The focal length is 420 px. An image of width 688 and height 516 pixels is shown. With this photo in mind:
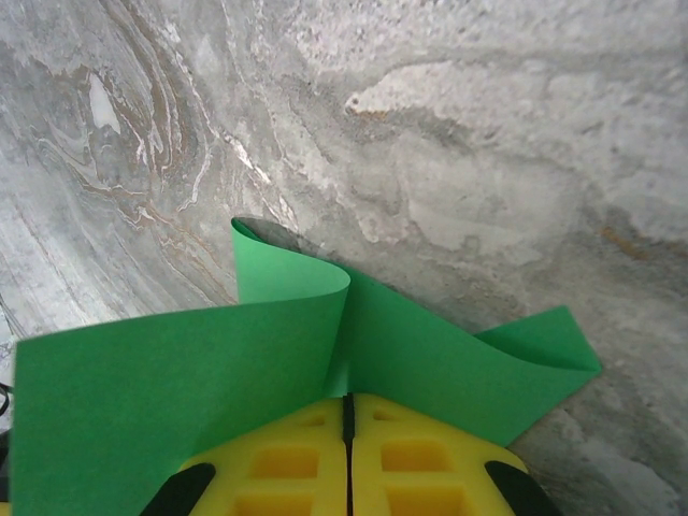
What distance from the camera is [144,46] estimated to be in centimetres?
10.7

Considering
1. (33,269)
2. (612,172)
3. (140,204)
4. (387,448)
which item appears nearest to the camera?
(612,172)

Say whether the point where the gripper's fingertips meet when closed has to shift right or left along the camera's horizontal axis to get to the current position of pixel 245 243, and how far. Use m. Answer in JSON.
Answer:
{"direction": "left", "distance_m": 0.025}

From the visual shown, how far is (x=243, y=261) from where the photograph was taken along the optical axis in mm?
103

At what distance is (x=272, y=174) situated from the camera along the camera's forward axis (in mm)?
89

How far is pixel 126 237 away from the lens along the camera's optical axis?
162 mm

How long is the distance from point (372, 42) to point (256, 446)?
67mm

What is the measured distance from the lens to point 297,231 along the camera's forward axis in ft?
0.293

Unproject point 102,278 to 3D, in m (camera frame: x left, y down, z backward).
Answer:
(0.119, 0.010, -0.205)

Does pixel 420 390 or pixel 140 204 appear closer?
pixel 420 390

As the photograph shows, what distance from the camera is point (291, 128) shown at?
0.264 ft

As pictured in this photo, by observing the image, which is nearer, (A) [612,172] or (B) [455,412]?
(A) [612,172]

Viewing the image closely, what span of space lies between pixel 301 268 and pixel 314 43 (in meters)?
0.043

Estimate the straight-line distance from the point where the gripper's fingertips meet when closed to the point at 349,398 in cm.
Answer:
0.8

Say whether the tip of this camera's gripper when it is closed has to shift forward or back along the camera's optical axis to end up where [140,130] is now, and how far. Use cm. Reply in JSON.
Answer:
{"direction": "forward", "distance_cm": 3.1}

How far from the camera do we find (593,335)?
54mm

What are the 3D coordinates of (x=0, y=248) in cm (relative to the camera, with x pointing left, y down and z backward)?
(35.3, -1.0, -42.5)

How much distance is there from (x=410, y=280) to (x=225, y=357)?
0.109ft

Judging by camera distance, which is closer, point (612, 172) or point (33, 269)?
point (612, 172)

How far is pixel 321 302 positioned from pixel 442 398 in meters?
0.027

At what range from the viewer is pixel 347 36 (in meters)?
0.065

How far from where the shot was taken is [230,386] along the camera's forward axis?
7.0 cm

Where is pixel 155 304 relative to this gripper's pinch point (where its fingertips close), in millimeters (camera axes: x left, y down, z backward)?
(76, -17, -72)

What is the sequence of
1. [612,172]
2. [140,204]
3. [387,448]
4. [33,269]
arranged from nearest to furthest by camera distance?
[612,172]
[387,448]
[140,204]
[33,269]

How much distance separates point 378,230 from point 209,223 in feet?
0.194

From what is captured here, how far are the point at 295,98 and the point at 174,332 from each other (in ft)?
0.152

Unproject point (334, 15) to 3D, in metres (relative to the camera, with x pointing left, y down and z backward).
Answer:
(0.002, -0.038, -0.066)
